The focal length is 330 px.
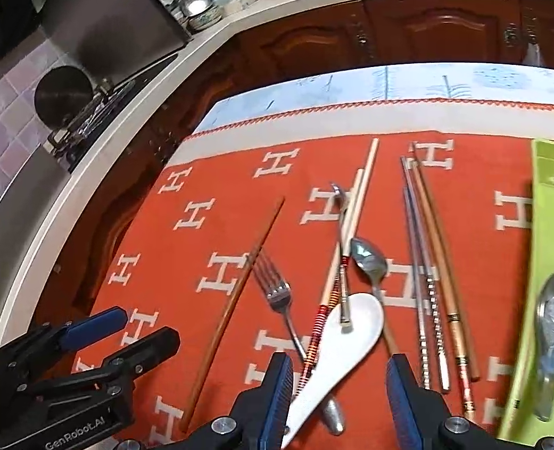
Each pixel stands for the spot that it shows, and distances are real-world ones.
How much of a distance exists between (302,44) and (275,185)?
0.610 m

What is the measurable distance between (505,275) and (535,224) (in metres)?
0.050

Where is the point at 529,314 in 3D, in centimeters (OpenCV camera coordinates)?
(13.5, 4.4, 13.3)

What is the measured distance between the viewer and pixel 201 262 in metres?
0.337

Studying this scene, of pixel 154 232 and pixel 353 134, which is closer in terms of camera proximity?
pixel 353 134

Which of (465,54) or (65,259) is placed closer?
(65,259)

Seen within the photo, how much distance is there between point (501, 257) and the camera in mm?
202

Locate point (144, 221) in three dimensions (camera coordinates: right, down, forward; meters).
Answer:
(-0.193, -0.012, 0.449)

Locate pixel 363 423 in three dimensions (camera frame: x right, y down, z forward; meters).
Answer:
(0.052, 0.126, 0.175)

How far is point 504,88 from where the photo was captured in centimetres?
33.4

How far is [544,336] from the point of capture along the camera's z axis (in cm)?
14.5

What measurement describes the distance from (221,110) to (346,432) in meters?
0.564

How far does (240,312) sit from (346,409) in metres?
0.124

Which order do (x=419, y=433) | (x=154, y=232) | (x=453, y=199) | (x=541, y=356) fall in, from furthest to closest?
(x=154, y=232), (x=453, y=199), (x=541, y=356), (x=419, y=433)

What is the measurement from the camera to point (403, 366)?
0.096 metres

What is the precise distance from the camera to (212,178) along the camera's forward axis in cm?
43.0

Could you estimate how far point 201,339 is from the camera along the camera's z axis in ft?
0.902

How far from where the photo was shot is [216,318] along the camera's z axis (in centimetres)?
28.2

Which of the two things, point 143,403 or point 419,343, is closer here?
point 419,343

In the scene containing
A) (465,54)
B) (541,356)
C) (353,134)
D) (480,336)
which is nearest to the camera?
(541,356)

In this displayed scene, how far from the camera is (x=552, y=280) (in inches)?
6.30

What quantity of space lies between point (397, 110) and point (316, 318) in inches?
10.83

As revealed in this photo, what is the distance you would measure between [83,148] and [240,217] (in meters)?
0.431
